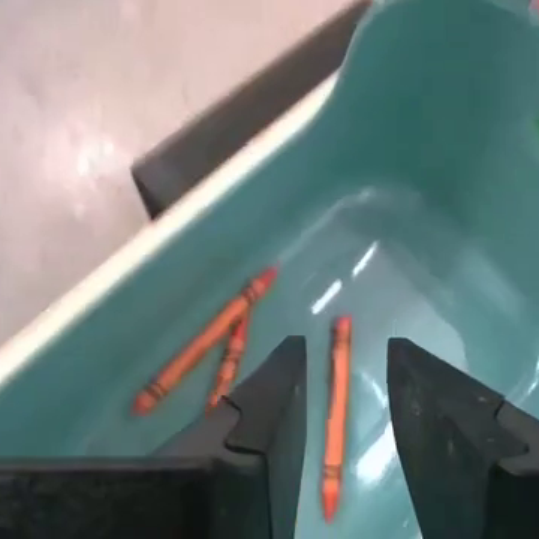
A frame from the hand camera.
### Considering only straight-line distance, is the orange crayon at [232, 357] more than 26 centimeters from the gripper's fingertips? (yes/no)
no

### gripper too close to the orange-red crayon at [232, 313]. which way should it move sideways, left or right?
right

### Quick check: if the gripper pushes 6 centimeters straight ahead, do the fingertips go beyond the orange-red crayon at [232, 313]? (yes/no)
no

